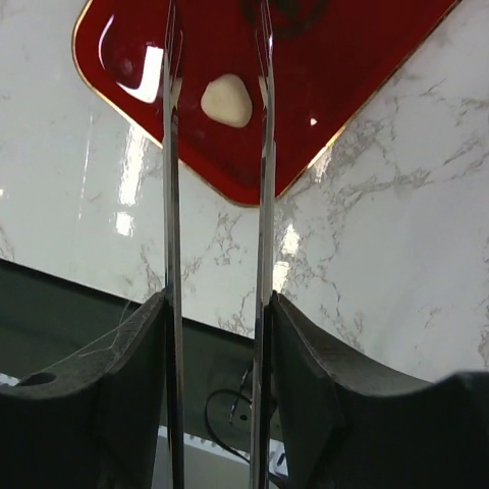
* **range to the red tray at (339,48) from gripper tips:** 184 mm
